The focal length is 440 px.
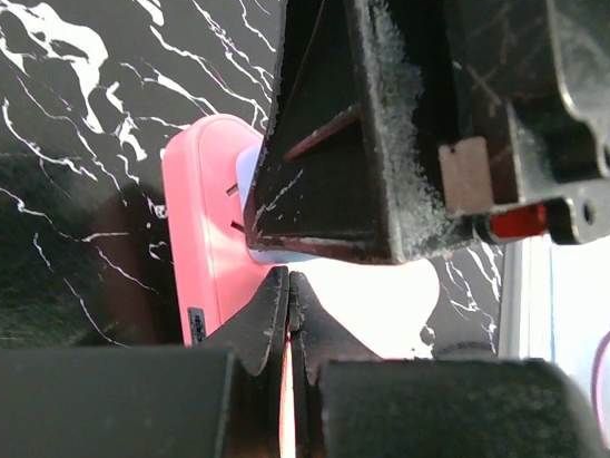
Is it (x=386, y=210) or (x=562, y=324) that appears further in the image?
(x=562, y=324)

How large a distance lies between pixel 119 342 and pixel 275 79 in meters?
0.111

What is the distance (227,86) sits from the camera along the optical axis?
0.231 meters

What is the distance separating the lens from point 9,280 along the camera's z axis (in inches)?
5.40

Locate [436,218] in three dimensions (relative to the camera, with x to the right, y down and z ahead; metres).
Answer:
(0.020, -0.002, 0.066)

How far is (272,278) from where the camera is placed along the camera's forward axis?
13.4 cm

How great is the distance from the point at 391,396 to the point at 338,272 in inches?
5.36

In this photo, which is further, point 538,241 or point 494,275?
point 538,241

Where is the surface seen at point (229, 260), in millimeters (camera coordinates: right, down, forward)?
(-25, 10, 144)

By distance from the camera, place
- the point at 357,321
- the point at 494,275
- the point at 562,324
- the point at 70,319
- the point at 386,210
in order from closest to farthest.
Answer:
the point at 386,210 → the point at 70,319 → the point at 357,321 → the point at 494,275 → the point at 562,324

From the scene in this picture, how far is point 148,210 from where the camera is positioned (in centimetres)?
17.9

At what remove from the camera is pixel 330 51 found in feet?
0.294

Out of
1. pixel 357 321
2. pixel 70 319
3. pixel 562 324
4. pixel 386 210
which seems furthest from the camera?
pixel 562 324

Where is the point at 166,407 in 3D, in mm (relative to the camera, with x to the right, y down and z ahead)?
(-10, 13, 32)

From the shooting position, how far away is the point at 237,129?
0.506ft

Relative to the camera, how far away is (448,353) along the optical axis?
0.305 m

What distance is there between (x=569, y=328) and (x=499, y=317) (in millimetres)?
171

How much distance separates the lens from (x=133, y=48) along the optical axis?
0.644 feet

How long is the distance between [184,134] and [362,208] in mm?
84

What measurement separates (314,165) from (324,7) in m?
0.033

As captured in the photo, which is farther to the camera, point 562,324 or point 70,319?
point 562,324

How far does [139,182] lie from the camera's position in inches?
7.07
